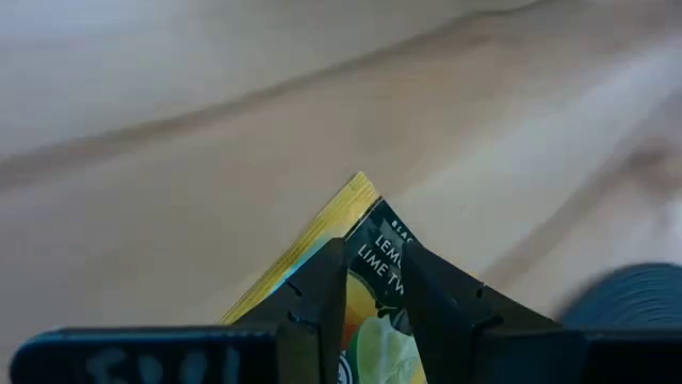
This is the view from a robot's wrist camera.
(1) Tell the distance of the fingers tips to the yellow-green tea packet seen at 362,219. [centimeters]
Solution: 1.5 cm
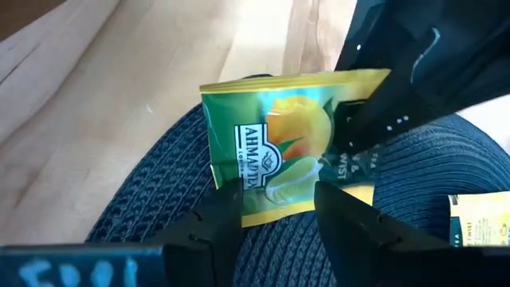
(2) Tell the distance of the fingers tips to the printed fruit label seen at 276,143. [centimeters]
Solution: 2.2 cm
